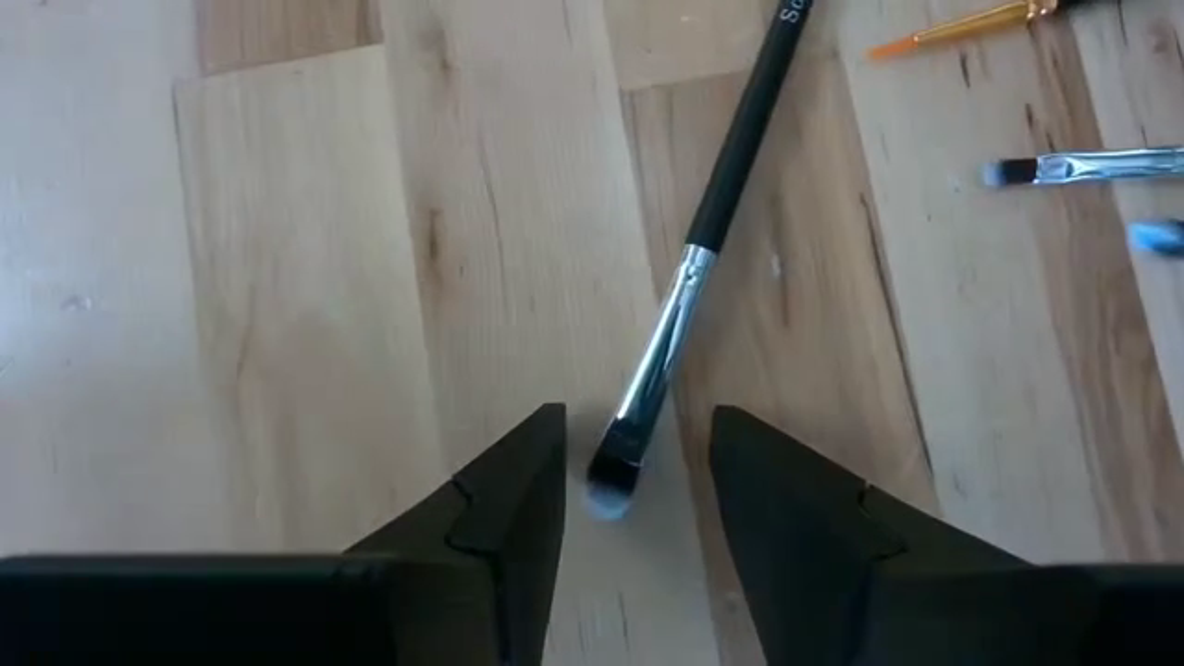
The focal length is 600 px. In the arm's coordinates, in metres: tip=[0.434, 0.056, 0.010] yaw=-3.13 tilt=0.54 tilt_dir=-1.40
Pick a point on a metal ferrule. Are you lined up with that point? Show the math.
Metal ferrule: at (642, 398)
Going straight down, the gripper lands at: (651, 441)
Offset right in the image ≈ -0.002 m
Offset up in the image ≈ 0.007 m
Image right, in the arm's axes = (cos(yaw), sin(yaw)) = (cos(-3.13), sin(-3.13)) = (-1.000, -0.012)
Image up, in the arm's axes = (-sin(yaw), cos(yaw)) = (0.012, -1.000)
Move = offset right × image right + offset up × image up = -0.002 × (-1.000, -0.012) + 0.007 × (0.012, -1.000) = (0.002, -0.007) m
New position = tip + move = (0.434, 0.056) + (0.002, -0.007) = (0.436, 0.049) m
Distance to move = √(0.002² + (-0.007)²) = 0.007 m
Lined up (within 0.02 m)? 0.007 < 0.02, so yes
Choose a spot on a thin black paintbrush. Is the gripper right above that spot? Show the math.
Thin black paintbrush: at (615, 468)
Going straight down, the gripper lands at: (651, 441)
Offset right in the image ≈ -0.007 m
Offset up in the image ≈ -0.005 m
Image right, in the arm's axes = (cos(yaw), sin(yaw)) = (cos(-3.13), sin(-3.13)) = (-1.000, -0.012)
Image up, in the arm's axes = (-sin(yaw), cos(yaw)) = (0.012, -1.000)
Move = offset right × image right + offset up × image up = -0.007 × (-1.000, -0.012) + (-0.005) × (0.012, -1.000) = (0.007, 0.005) m
New position = tip + move = (0.434, 0.056) + (0.007, 0.005) = (0.441, 0.061) m
Distance to move = √(0.007² + 0.005²) = 0.009 m
Lined up (within 0.02 m)? 0.009 < 0.02, so yes
